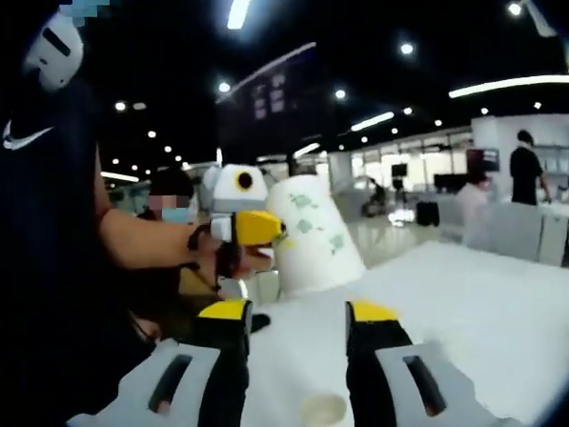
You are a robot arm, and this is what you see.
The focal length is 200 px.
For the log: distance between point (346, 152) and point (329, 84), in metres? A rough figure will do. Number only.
5.8
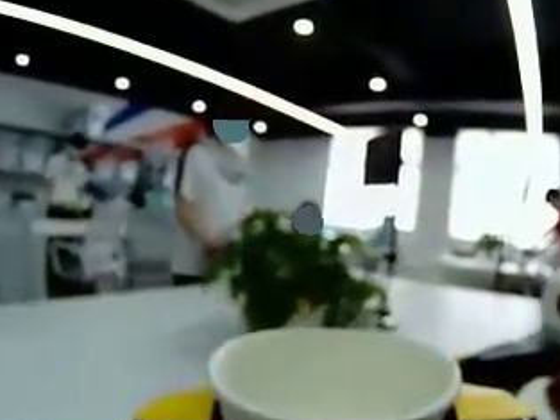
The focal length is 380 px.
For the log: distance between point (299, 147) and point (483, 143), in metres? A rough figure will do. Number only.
3.2
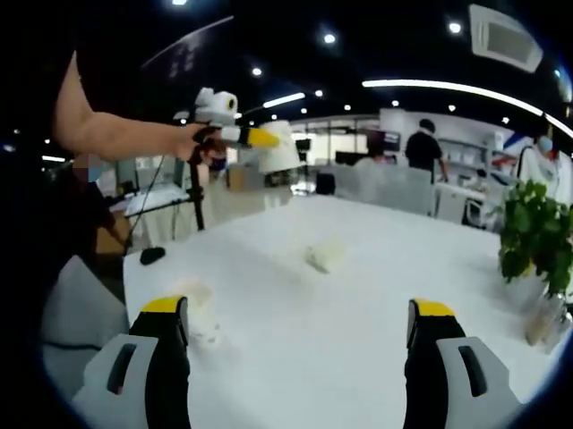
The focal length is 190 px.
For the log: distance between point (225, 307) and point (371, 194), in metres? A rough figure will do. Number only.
1.1
